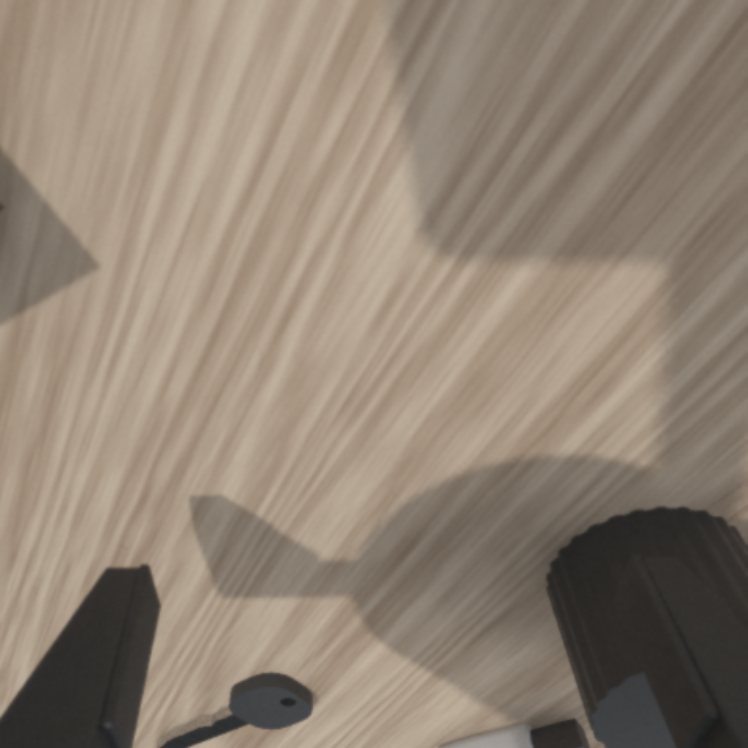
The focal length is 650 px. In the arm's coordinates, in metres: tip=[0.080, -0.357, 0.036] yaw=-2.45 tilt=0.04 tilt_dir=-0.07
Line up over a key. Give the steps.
Key: at (246, 706)
Going straight down, the gripper lands at: (379, 488)
Gap right in the image ≈ -0.030 m
Gap up in the image ≈ -0.072 m
Image right, in the arm's axes = (cos(yaw), sin(yaw)) = (cos(-2.45), sin(-2.45)) = (-0.770, -0.638)
Image up, in the arm's axes = (-sin(yaw), cos(yaw)) = (0.638, -0.770)
Move = gap right × image right + gap up × image up = -0.030 × (-0.770, -0.638) + (-0.072) × (0.638, -0.770) = (-0.023, 0.075) m
Target = tip + move = (0.080, -0.357) + (-0.023, 0.075) = (0.057, -0.282) m
Length of the move = √((-0.023)² + 0.075²) = 0.078 m
Lined up to begin with (within 0.02 m)? 0.078 ≥ 0.02, so no
